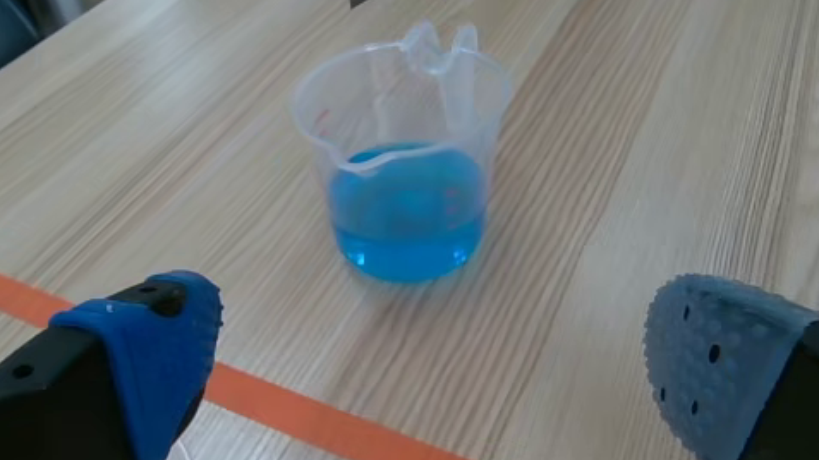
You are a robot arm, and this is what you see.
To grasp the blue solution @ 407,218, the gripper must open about 0.071 m.
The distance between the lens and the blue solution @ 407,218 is 0.295 m.
